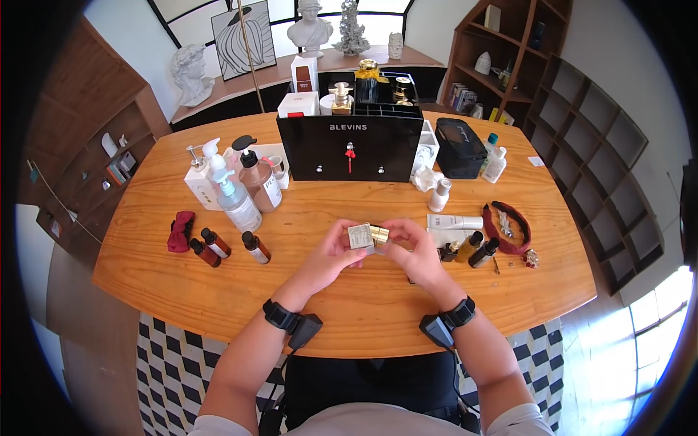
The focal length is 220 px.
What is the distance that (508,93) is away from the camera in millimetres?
1422

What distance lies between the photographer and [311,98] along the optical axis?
41.2 centimetres

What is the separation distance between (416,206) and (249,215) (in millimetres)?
384

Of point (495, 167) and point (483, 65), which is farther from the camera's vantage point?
point (483, 65)

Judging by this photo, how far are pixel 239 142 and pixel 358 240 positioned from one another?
0.29m

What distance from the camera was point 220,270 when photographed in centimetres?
42.6

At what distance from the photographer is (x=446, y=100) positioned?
7.333 ft

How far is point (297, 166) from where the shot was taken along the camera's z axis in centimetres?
59.0

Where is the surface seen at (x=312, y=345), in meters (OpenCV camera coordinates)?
(-0.083, 0.236, 0.354)

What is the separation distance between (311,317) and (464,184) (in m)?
0.52

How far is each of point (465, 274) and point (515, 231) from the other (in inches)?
8.34

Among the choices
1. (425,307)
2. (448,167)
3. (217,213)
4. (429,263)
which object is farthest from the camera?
(448,167)

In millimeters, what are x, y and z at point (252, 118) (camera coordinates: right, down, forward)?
(-396, -370, 720)

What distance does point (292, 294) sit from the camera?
32.6cm

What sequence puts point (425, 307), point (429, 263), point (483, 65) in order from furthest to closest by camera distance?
point (483, 65), point (425, 307), point (429, 263)

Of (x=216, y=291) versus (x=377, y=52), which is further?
(x=377, y=52)

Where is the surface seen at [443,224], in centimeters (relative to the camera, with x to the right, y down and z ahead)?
(19.5, 1.9, 48.6)

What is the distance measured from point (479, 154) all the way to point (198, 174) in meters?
0.71

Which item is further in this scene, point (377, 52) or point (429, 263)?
point (377, 52)

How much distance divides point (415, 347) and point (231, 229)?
487mm

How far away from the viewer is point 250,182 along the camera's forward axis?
439 mm

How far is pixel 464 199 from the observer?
54.4 cm

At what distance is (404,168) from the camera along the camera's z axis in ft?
1.97
